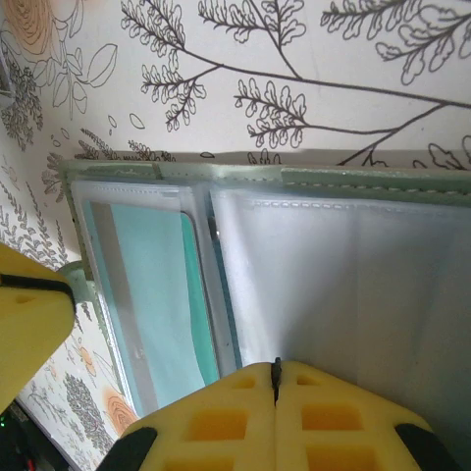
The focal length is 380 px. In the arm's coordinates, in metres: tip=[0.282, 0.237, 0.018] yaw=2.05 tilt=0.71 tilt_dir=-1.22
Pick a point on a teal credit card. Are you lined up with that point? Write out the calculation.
Teal credit card: pixel (145, 250)
Where the gripper would land if lowered straight down: (293, 365)
Error right in the image ~ -0.045 m
Error up in the image ~ 0.024 m
Image right, in the arm's axes = (cos(yaw), sin(yaw)) = (cos(2.05), sin(2.05)) = (-0.461, 0.887)
Image up, in the arm's axes = (-sin(yaw), cos(yaw)) = (-0.887, -0.461)
Move = error right * image right + error up * image up = -0.045 * (-0.461, 0.887) + 0.024 * (-0.887, -0.461) = (-0.001, -0.051) m
New position = tip + move = (0.282, 0.237) + (-0.001, -0.051) = (0.281, 0.186) m
Distance to move = sqrt((-0.001)**2 + (-0.051)**2) = 0.051 m
Lined up (within 0.02 m)? 0.051 >= 0.02, so no
